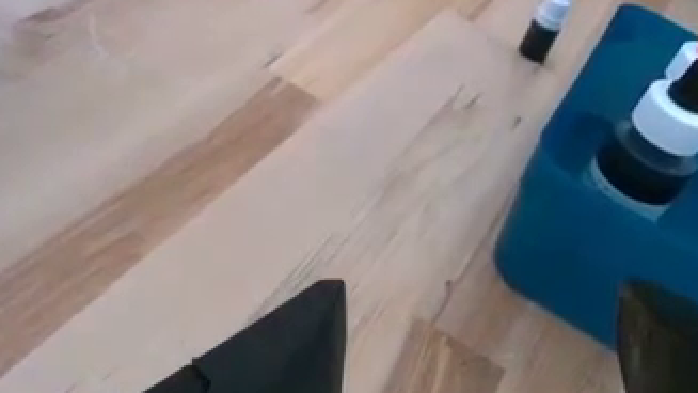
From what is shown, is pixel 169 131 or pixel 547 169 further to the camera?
pixel 169 131

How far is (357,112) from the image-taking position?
347 mm

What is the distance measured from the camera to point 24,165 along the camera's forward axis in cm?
27.0

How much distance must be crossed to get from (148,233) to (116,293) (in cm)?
2.9

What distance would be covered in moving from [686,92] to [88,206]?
0.218 meters

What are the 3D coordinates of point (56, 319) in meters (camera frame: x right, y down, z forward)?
(-0.092, 0.039, 0.229)

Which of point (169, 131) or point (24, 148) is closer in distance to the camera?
point (24, 148)

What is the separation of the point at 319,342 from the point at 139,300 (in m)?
0.167

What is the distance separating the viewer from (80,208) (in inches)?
10.34

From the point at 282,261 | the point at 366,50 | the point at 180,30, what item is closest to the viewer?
the point at 282,261

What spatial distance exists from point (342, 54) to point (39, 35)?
0.479 ft

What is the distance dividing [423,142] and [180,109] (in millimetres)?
116

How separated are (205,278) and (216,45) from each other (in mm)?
146

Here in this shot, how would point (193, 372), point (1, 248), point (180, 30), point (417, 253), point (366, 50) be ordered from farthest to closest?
point (366, 50)
point (180, 30)
point (417, 253)
point (1, 248)
point (193, 372)

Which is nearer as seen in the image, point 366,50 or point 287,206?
point 287,206

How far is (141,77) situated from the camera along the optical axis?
0.323m

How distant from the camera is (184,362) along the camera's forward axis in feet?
0.754

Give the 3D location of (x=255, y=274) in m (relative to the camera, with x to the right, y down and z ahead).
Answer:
(-0.034, 0.029, 0.261)

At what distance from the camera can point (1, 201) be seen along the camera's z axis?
256 mm

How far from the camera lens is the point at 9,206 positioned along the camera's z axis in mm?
256

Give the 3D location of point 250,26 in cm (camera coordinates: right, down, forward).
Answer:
(-5.1, -9.0, 37.4)

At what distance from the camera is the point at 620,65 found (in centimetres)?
38.2

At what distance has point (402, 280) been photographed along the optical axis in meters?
0.276
